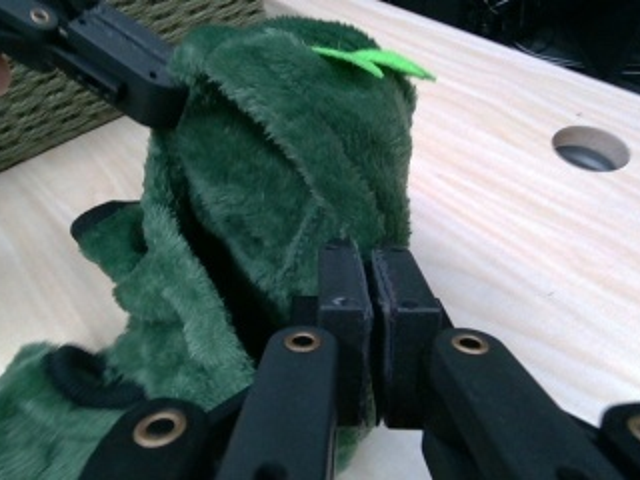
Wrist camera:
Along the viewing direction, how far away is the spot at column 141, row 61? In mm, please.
144 mm.
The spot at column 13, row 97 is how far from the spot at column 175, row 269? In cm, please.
25.7 cm.
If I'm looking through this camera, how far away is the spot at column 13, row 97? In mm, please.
301 mm.
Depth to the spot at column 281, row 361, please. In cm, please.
6.4 cm.
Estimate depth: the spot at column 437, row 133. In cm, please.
32.4 cm.
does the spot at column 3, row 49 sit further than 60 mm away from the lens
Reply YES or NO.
YES.
